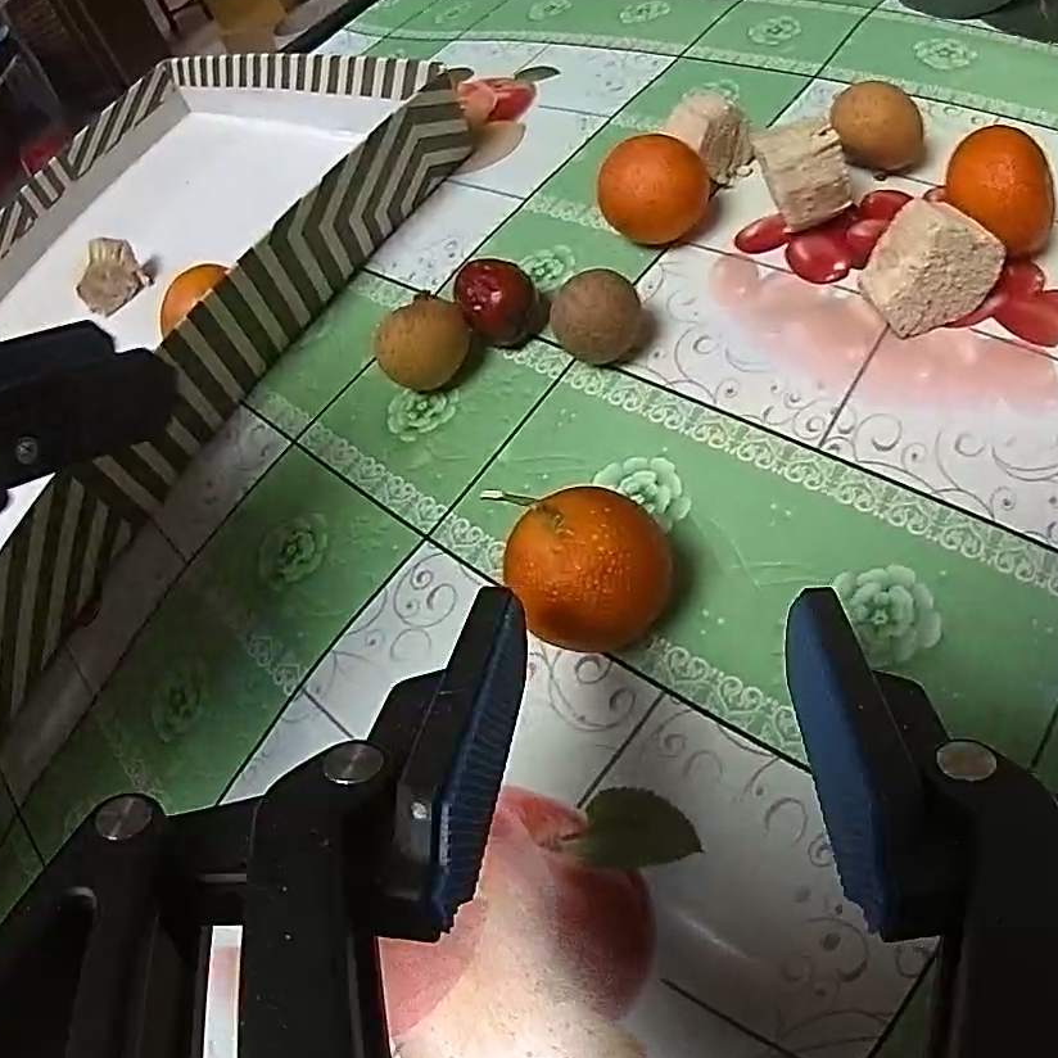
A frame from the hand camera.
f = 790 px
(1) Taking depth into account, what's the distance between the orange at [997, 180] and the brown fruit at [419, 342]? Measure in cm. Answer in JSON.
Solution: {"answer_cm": 14.6}
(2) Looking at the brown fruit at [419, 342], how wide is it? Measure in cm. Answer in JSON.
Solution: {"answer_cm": 2.5}
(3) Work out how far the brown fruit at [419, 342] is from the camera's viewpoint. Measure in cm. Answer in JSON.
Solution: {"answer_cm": 19.2}
